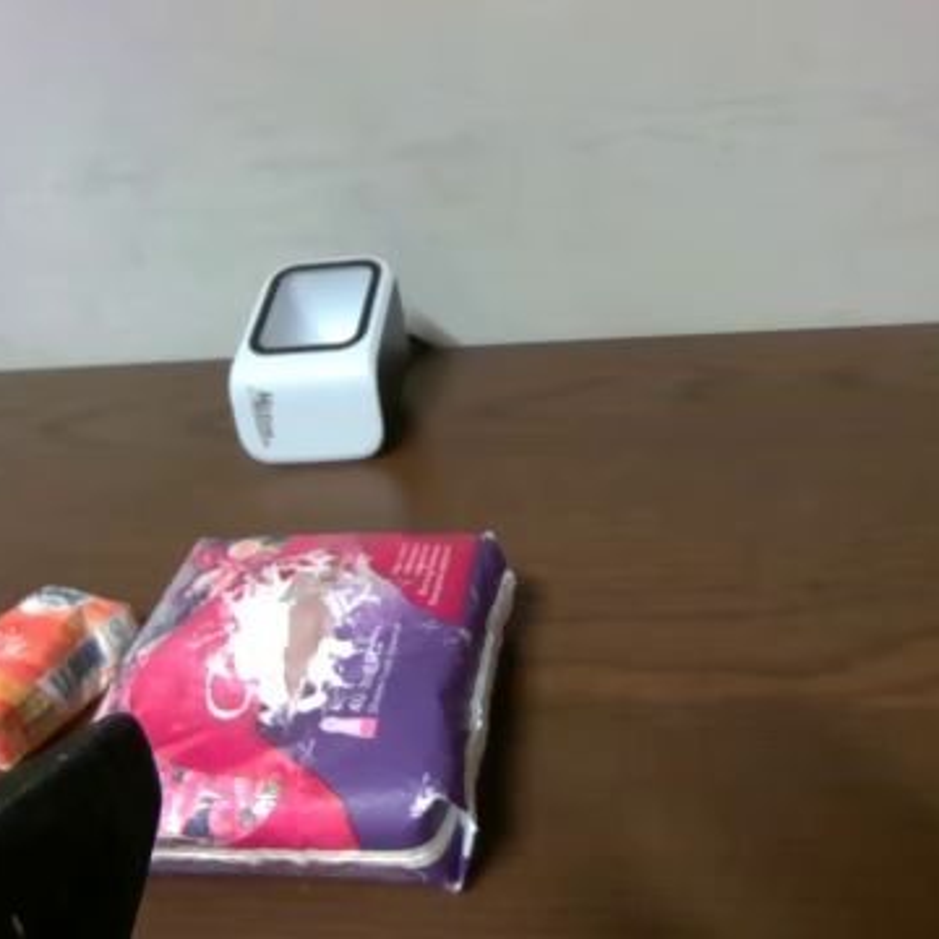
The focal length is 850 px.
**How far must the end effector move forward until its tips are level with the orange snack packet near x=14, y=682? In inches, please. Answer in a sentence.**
The gripper's remaining advance to be level with the orange snack packet near x=14, y=682 is 7.3in.

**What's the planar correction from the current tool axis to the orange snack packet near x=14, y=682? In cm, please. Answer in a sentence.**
Aligning the claw with the orange snack packet near x=14, y=682 in the tool frame takes 21.1cm left and 13.8cm down.

